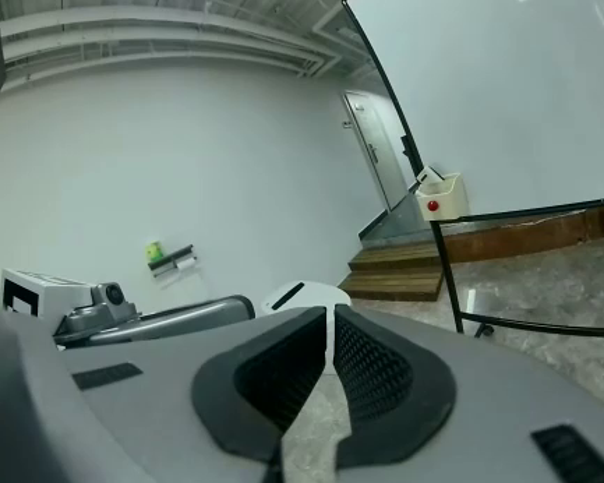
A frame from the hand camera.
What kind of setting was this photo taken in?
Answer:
An indoor room with white walls
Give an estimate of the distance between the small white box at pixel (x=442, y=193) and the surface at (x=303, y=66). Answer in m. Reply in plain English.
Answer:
distance from the small white box at pixel (x=442, y=193) to the surface at (x=303, y=66) is roughly 2.52 m
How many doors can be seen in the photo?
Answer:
One
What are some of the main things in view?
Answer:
A gripper, a whiteboard, a door, wooden steps, a wall shelf, ceiling pipes and a cream-coloured container
